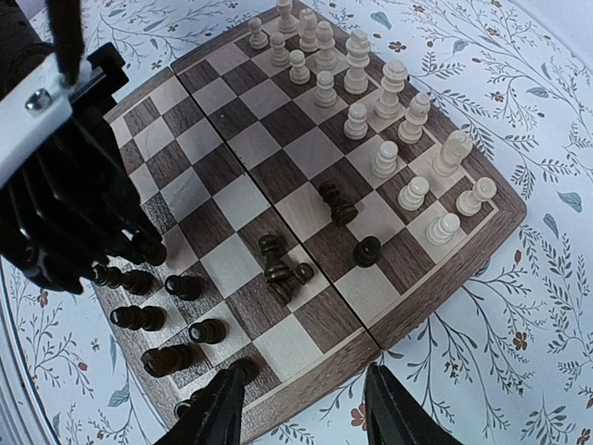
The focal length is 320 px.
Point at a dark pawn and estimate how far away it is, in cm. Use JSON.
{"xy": [345, 212], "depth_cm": 17.7}
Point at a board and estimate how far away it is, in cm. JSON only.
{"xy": [229, 147], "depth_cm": 21.5}
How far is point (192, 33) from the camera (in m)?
0.297
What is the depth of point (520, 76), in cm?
24.6
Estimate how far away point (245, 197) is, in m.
0.203
